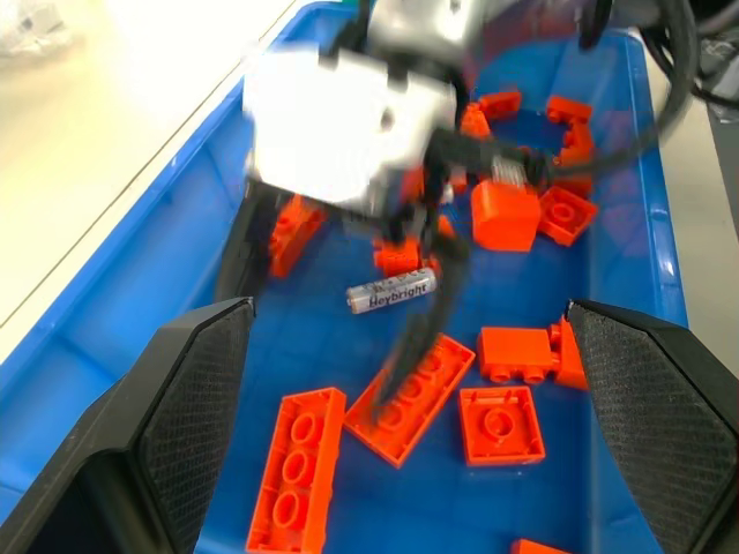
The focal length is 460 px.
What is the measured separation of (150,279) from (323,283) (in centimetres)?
8.5

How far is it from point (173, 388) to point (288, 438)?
125 millimetres

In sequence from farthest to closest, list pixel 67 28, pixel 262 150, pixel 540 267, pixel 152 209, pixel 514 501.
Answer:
pixel 67 28
pixel 540 267
pixel 152 209
pixel 514 501
pixel 262 150

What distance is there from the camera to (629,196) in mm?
211

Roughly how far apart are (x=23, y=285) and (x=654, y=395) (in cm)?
30.2

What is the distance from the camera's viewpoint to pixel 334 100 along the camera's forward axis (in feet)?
0.389

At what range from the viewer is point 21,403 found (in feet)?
0.522

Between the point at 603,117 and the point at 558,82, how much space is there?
0.161 feet

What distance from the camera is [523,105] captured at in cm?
32.9

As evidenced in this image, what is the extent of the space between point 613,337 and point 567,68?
28.9 cm

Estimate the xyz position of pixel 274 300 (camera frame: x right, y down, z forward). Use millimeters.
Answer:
(-50, 9, 237)

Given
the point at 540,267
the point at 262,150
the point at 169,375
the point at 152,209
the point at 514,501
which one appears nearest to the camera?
the point at 169,375

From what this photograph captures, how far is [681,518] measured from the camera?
0.211 feet

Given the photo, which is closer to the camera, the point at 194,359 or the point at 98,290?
the point at 194,359

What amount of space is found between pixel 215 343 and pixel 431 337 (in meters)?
0.111

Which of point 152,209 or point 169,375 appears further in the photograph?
point 152,209

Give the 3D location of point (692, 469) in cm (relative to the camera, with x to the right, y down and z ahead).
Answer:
(4.5, 2.6, 6.2)

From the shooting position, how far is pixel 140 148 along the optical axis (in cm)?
32.9

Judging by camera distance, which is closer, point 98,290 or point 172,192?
point 98,290

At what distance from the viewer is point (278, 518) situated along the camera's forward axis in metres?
0.153

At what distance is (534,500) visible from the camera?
0.582 feet

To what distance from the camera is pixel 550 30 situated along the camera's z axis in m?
0.184

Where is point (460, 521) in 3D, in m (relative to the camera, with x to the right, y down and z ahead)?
(0.035, 0.093, 0.175)
